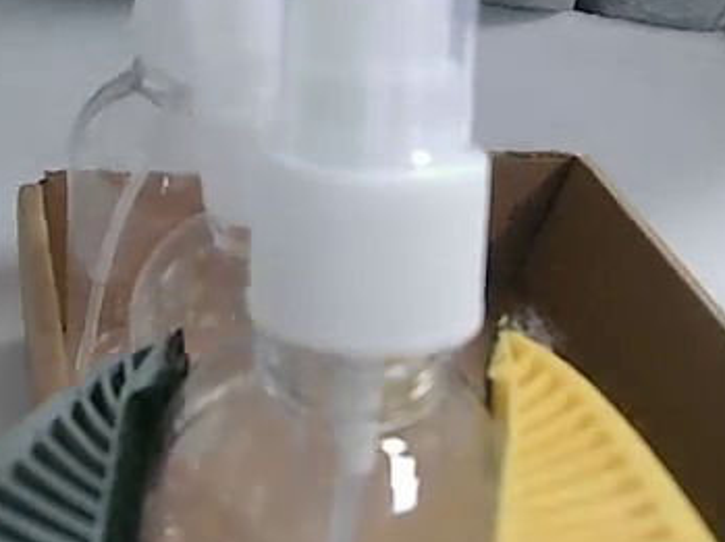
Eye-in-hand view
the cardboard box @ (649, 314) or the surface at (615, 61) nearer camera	The cardboard box @ (649, 314)
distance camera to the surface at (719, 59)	45.6 centimeters
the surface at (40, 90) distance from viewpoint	35.7 centimeters
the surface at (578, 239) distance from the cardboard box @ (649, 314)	3.7 centimeters
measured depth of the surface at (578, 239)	30.3 centimeters
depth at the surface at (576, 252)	30.5 centimeters
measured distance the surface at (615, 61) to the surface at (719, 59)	5.7 centimeters
